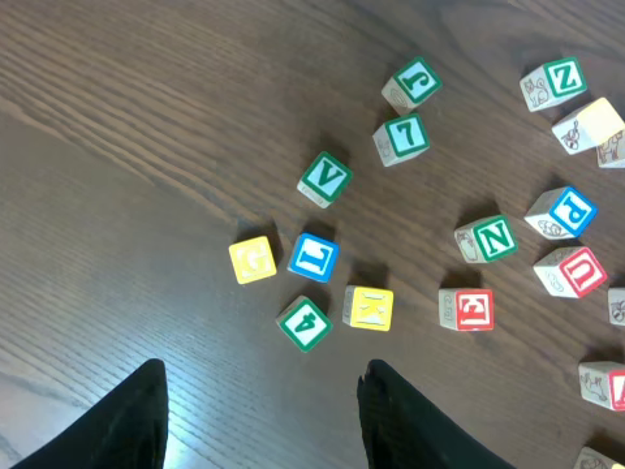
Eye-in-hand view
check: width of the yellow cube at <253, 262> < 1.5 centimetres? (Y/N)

N

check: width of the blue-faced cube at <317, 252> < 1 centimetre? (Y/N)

N

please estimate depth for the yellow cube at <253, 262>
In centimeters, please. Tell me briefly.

31.8 centimetres, roughly.

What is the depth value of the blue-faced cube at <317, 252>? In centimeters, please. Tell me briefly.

Close to 32.0 centimetres.

